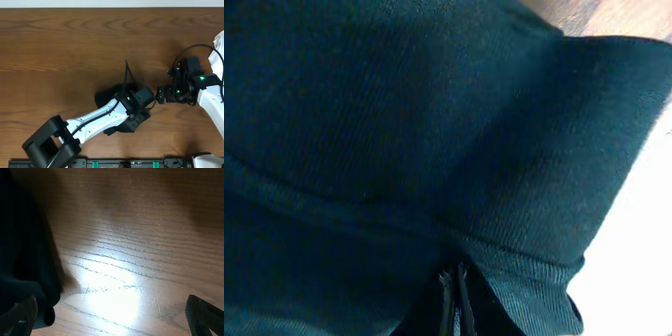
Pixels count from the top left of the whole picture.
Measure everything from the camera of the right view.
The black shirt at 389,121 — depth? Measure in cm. ~10.4 centimeters.
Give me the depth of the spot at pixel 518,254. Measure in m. ~0.106 meters.
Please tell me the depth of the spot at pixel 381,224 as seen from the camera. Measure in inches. ~4.3 inches.
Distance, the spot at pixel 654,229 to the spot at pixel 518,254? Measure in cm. ~8.2 centimeters.
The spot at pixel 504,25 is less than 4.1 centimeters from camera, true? Nope.
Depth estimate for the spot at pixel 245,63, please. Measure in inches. ~3.7 inches.
